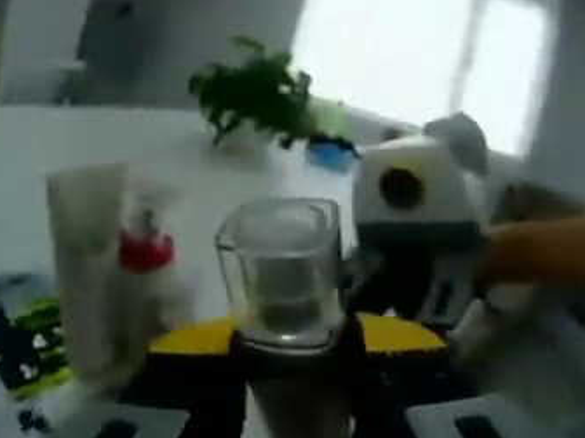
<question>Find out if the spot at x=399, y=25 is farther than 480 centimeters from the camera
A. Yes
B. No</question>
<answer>B. No</answer>
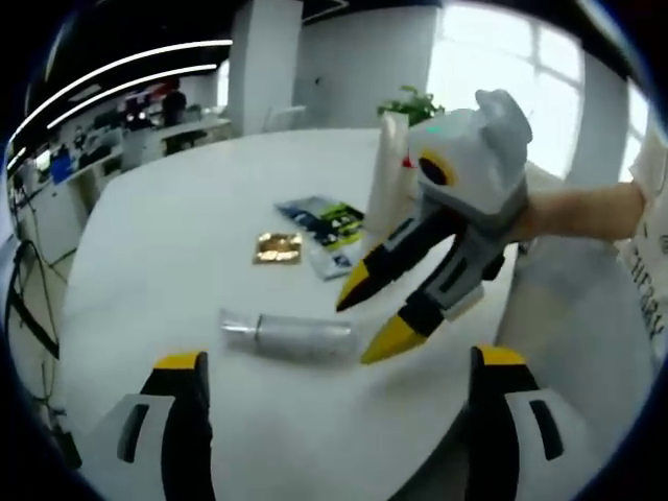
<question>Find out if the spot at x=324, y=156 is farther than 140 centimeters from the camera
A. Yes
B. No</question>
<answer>B. No</answer>
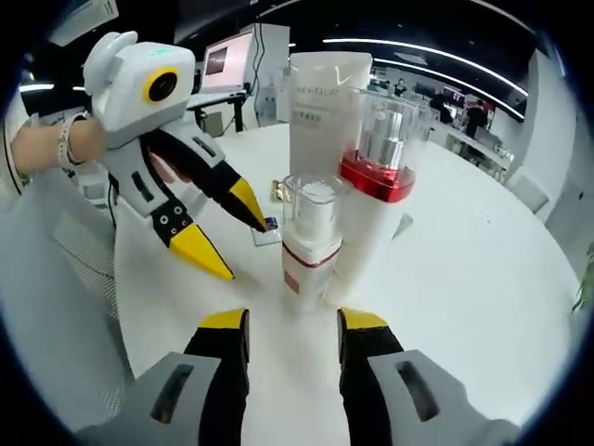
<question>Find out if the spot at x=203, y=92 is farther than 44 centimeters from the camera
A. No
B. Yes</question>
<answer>B. Yes</answer>
